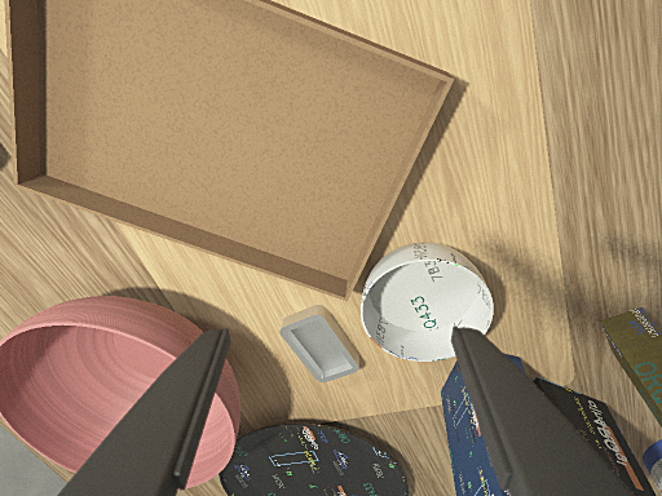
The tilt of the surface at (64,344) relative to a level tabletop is 41 degrees.
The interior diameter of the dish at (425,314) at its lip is 93 mm.
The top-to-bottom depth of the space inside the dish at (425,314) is 30 mm.
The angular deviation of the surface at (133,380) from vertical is 61 degrees.
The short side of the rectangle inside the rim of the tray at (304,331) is 32 mm.
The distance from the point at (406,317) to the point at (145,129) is 246 mm.
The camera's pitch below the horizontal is 59 degrees.
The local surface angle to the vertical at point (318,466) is 90 degrees.
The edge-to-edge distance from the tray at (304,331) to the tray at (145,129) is 32 mm.
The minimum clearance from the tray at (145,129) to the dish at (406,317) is 8 mm.
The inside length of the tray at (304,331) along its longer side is 61 mm.
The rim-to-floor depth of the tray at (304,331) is 8 mm.
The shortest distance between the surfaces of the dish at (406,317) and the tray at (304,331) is 34 mm.
